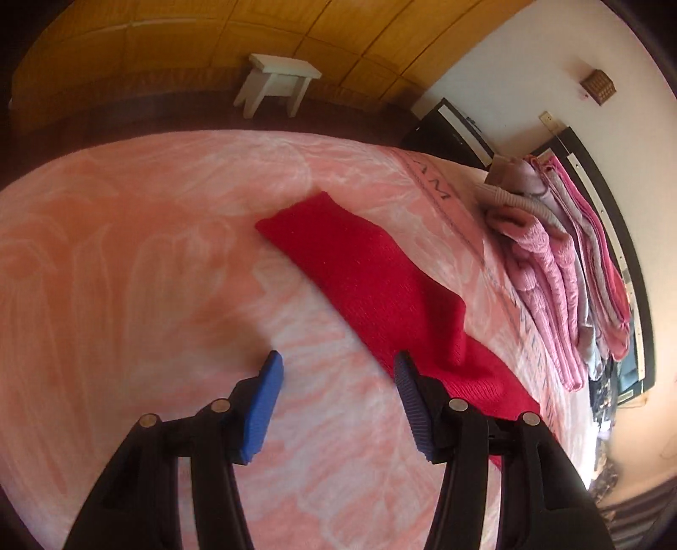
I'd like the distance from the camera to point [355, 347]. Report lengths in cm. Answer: 15.0 centimeters.
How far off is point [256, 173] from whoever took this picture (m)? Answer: 0.180 meters.
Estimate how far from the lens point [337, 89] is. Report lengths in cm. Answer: 112.5 centimeters.
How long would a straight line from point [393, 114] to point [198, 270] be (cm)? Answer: 190.2 centimeters.
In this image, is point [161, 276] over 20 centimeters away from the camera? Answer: No.
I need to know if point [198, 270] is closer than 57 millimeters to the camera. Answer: No.
